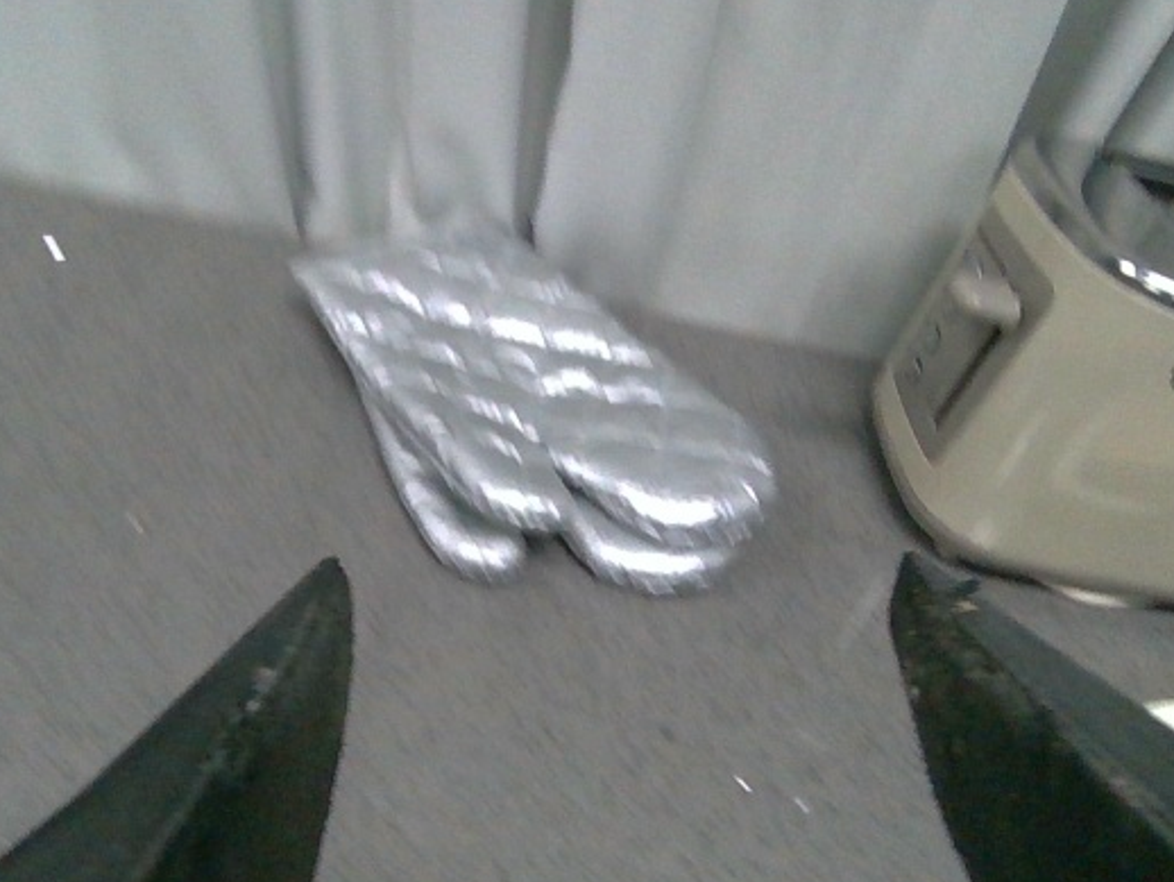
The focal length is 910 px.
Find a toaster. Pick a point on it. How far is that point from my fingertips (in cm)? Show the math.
Where the fingertips would meet: at (619, 581), depth ≈ 10.2 cm
Toaster: at (1064, 393), depth ≈ 41.3 cm
Forward = object depth - fingertip depth = 41.3 - 10.2 = 31.1 cm
Right of the fingertips ≈ 23.6 cm
Down from the fingertips ≈ -2.9 cm
Distance = √(forward² + right² + down²) = √(31.1² + 23.6² + (-2.9)²) = 39.1 cm
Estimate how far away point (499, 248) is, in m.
0.573
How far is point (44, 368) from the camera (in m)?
0.469
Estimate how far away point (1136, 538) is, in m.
0.449
